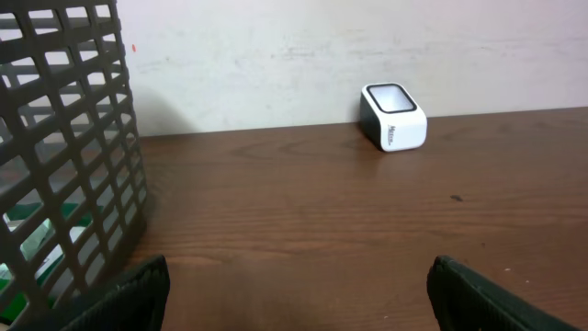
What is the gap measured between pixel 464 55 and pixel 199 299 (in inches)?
24.80

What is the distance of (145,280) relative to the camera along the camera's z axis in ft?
0.280

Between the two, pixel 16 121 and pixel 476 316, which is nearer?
pixel 476 316

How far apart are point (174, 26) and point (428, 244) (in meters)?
0.510

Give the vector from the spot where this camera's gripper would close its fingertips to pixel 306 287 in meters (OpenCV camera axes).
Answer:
(0.011, 0.083, 0.191)

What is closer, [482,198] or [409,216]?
[409,216]

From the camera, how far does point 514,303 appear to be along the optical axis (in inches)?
2.50

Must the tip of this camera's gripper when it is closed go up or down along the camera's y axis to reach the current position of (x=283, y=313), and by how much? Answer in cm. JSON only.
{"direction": "down", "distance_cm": 9.6}

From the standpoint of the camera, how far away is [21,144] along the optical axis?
168 mm

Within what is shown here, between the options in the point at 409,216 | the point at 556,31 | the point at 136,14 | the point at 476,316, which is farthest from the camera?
the point at 556,31

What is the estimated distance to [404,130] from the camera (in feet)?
1.634

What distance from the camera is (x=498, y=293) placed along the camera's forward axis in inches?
2.65

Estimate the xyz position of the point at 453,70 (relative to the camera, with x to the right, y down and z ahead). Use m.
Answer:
(0.319, -0.194, 0.602)

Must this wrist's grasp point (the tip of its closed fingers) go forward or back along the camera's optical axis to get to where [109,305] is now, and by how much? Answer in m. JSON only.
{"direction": "back", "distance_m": 0.026}

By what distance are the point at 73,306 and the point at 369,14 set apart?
1.921 ft

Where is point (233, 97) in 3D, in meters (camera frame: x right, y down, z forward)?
(-0.120, -0.131, 0.574)

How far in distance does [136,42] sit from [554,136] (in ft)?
2.570

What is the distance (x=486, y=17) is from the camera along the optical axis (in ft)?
1.831

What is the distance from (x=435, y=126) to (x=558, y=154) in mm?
203

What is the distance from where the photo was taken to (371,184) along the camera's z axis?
17.03 inches

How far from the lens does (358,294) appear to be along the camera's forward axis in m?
0.277

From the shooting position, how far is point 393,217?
0.370 m

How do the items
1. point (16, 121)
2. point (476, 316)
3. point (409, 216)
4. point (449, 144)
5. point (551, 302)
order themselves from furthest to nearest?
1. point (449, 144)
2. point (409, 216)
3. point (551, 302)
4. point (16, 121)
5. point (476, 316)

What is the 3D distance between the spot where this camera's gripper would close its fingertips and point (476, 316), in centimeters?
5.1

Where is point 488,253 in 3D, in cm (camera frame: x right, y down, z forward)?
(20.6, 9.4, 31.8)

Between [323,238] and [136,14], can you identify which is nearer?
[323,238]
